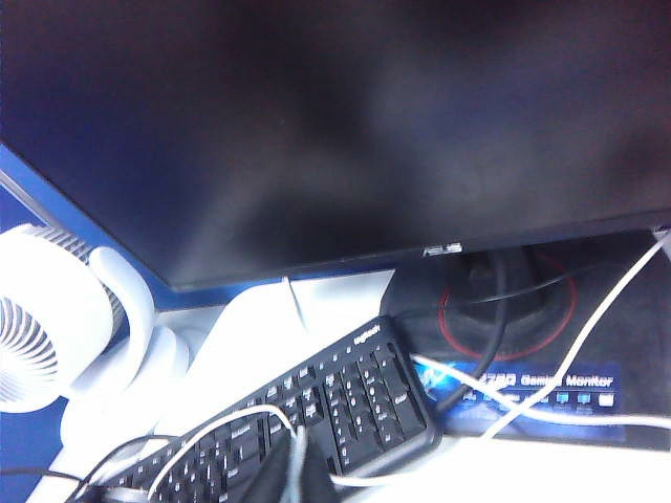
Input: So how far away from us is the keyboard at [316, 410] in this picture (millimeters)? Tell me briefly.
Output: From the lens, the keyboard at [316, 410] is about 426 mm away.
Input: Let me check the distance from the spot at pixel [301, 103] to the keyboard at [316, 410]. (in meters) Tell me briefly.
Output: The spot at pixel [301, 103] and the keyboard at [316, 410] are 0.274 m apart.
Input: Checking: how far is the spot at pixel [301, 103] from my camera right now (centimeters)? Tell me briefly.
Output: The estimated depth of the spot at pixel [301, 103] from the camera is 27.3 cm.
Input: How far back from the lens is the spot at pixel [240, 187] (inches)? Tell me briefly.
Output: In this image, the depth of the spot at pixel [240, 187] is roughly 13.6 in.
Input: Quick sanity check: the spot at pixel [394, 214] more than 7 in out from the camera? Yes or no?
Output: yes
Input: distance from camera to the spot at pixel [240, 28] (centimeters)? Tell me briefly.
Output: Relative to the camera, the spot at pixel [240, 28] sits at a depth of 24.8 cm.
